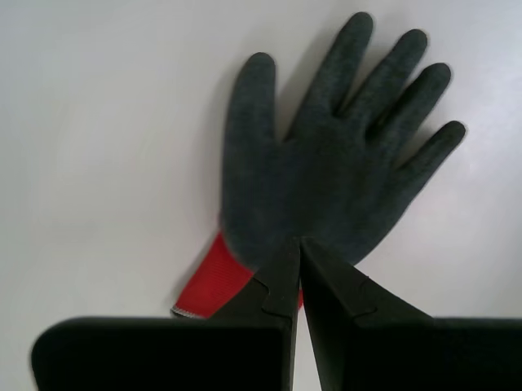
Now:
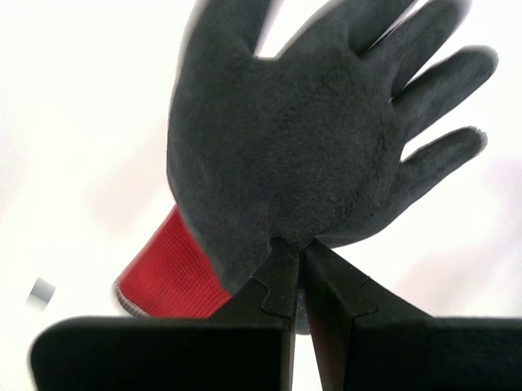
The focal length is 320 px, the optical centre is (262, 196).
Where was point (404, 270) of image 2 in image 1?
[460, 306]
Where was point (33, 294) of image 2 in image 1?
out of view
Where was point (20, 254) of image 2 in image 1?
out of view
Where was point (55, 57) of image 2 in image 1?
out of view
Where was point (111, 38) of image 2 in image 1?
out of view
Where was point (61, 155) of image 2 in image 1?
out of view
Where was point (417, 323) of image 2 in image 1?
on the gripper
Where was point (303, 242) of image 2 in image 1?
on the gripper
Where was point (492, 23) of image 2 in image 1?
out of view
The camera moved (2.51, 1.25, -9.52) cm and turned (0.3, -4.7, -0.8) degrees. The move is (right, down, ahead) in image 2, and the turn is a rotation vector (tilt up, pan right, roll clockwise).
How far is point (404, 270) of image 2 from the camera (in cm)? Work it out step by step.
Match in image 1: (460, 306)
Lens distortion: small
Without the rotation = (460, 306) rotated by (-0.3, 4.7, 0.8) degrees = (497, 317)
Parallax in x = 497 − 404 = 93 px
Pixels from centre = 497 − 262 = 235 px
Depth = (focal length × move right − pixels from centre × move ahead) / parallax = (320 × 2.51 − 235 × (-9.52)) / 93 = (803.2 − (-2237.2)) / 93 = 3040.4 / 93 = 32.7 cm
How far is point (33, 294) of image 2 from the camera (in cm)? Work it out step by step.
Match in image 1: out of view, so can't triangulate
Depth ≈ 34.2 cm
